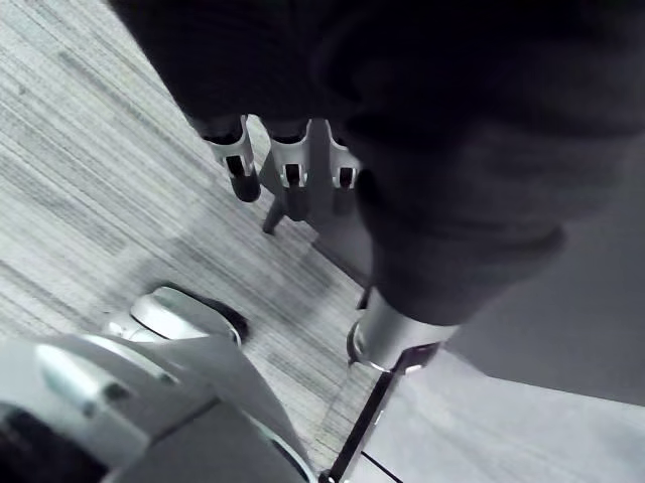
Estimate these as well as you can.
[INFO] nearer to lens (pixel [340, 109] / pixel [29, 74]): pixel [340, 109]
[INFO] pixel [490, 418] camera depth: 443 millimetres
[INFO] further back: pixel [283, 262] or pixel [629, 289]: pixel [283, 262]
[INFO] lens-to-pixel [528, 266] distance: 78 millimetres
[INFO] pixel [234, 254] camera depth: 612 millimetres
[INFO] pixel [528, 266] to pixel [234, 254] straight line: 587 millimetres
